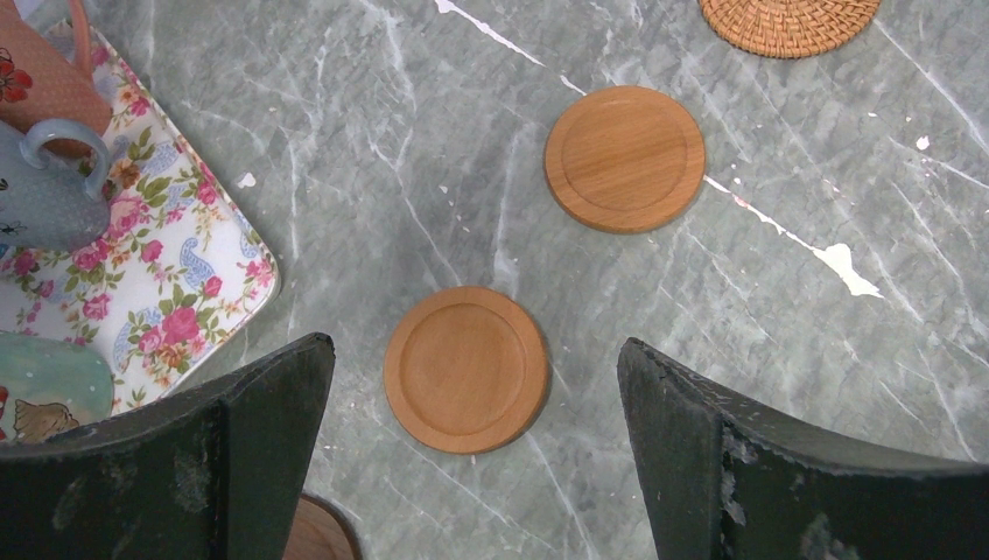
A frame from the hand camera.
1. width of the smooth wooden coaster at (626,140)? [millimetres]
88 millimetres
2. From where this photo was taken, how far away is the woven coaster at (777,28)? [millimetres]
291 millimetres
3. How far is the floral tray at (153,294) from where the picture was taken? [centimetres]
32.0 centimetres
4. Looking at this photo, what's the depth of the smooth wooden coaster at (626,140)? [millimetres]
289 millimetres
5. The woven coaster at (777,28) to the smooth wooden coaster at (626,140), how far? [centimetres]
11.1 centimetres
